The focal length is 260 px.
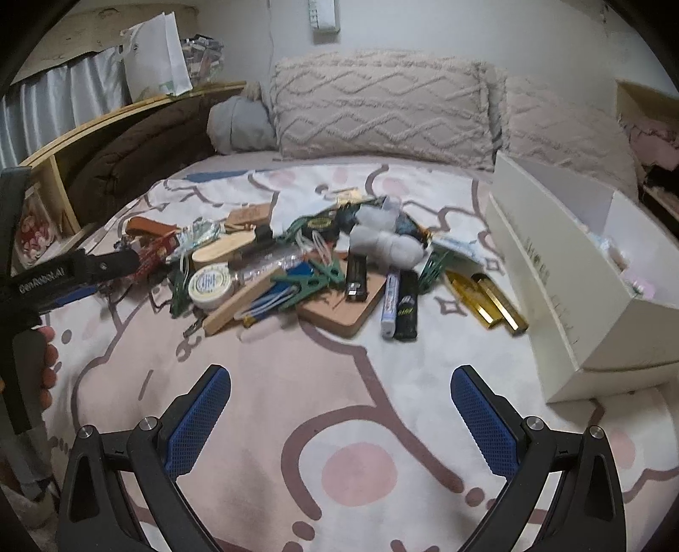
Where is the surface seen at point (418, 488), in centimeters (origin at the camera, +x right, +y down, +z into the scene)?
(4.6, 11.8, 12.0)

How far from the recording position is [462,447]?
0.444 feet

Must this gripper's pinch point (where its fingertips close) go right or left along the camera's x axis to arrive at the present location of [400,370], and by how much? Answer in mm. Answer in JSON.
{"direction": "right", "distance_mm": 43}

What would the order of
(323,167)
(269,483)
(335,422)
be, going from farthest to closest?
(323,167) > (335,422) > (269,483)

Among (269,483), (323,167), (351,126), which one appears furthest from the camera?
(351,126)

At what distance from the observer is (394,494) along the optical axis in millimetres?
119

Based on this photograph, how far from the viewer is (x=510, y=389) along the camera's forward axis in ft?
0.531

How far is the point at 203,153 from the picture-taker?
0.784 meters

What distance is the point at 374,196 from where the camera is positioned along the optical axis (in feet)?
1.317

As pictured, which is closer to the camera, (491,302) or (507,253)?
(491,302)

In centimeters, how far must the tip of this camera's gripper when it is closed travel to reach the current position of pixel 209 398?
6.9

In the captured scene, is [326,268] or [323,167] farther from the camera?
[323,167]

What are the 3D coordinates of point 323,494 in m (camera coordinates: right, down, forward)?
(-0.011, 0.121, 0.122)

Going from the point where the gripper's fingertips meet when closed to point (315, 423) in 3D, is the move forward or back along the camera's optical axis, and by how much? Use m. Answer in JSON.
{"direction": "forward", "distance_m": 0.030}

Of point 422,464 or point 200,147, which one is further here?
point 200,147

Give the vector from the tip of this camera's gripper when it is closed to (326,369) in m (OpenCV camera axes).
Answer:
(-0.013, 0.022, 0.062)

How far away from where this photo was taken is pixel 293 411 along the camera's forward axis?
0.166m

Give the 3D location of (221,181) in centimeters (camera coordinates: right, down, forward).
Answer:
(-27.1, -24.8, 50.4)

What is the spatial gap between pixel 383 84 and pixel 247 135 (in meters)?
0.484

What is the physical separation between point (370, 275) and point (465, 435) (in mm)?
163

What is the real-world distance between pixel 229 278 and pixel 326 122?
1.982ft

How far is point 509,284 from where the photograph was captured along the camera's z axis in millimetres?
251

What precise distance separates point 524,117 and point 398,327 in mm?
785

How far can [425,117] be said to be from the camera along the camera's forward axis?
0.586 meters

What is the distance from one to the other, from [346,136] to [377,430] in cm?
72.4

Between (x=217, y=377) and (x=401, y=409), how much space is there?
123mm

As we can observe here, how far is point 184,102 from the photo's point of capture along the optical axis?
1.996ft
